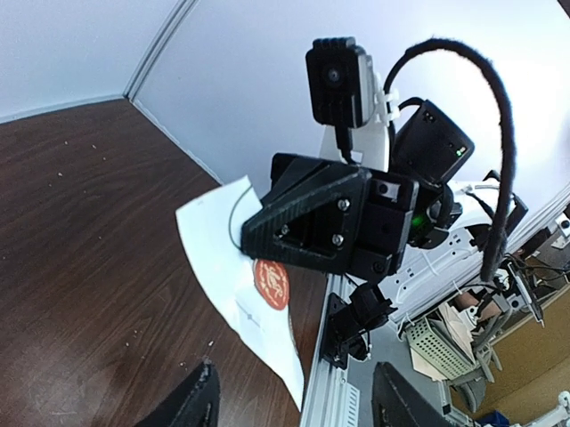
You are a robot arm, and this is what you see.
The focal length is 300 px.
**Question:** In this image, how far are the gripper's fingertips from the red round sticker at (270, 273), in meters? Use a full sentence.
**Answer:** The separation between the fingertips and the red round sticker at (270, 273) measures 0.059 m.

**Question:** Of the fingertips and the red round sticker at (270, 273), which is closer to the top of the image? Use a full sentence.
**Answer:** The red round sticker at (270, 273) is closer to the top edge than the fingertips.

